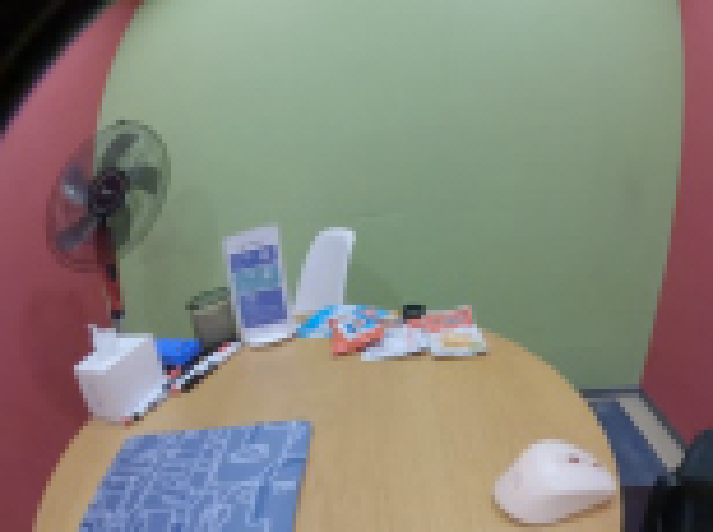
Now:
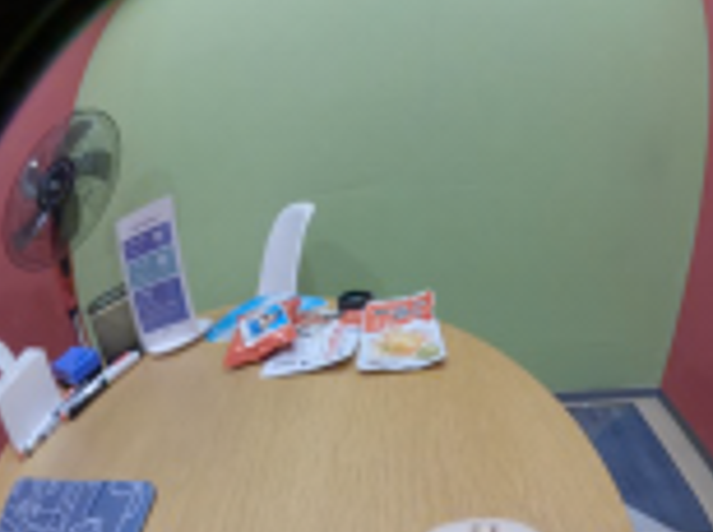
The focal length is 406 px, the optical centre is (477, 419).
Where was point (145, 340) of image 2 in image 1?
[245, 334]
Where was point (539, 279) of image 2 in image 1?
[533, 293]
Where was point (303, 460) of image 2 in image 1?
[415, 403]
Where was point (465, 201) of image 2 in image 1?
[471, 227]
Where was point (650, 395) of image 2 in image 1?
[631, 393]
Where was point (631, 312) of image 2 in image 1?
[613, 320]
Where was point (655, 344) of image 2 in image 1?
[634, 347]
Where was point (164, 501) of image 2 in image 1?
[321, 430]
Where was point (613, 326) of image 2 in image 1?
[597, 332]
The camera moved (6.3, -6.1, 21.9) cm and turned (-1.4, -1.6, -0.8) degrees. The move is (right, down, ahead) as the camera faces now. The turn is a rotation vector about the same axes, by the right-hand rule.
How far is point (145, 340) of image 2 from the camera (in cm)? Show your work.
Same point in image 1: (245, 334)
Lens distortion: too large to triangulate
Depth ≈ 39.1 cm
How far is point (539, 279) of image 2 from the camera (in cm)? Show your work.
Same point in image 1: (533, 293)
Lens distortion: too large to triangulate
Depth ≈ 125.8 cm
